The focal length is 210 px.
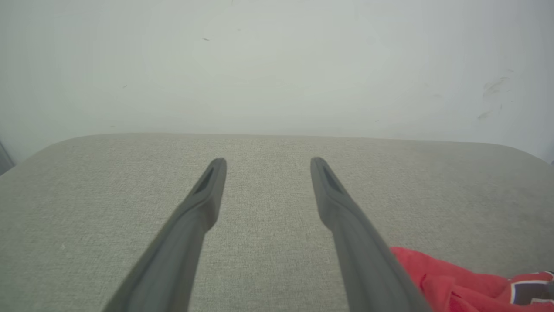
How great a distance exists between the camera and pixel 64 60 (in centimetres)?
46.8

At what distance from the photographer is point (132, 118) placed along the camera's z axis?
55.5 centimetres

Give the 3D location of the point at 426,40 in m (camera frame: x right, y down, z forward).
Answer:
(0.387, -0.297, 0.524)

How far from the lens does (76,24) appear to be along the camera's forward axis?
1.421 ft

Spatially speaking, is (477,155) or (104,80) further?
(104,80)

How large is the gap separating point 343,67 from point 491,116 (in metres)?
0.552

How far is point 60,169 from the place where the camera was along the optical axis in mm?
304

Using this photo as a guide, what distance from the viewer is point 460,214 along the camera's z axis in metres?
0.278

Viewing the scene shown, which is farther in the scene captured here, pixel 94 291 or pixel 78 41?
pixel 78 41

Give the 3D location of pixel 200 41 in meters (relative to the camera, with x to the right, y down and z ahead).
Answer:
(-0.176, -0.264, 0.478)

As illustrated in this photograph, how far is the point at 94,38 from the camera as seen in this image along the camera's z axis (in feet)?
1.481

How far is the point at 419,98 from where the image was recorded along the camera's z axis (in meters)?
0.606

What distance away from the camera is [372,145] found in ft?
1.426

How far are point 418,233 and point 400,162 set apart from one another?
16.2 cm

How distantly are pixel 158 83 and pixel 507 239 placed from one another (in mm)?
696

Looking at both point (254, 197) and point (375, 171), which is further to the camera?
point (375, 171)

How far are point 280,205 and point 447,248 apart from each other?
0.640 feet

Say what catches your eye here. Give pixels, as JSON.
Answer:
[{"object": "garment", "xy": [456, 282]}]
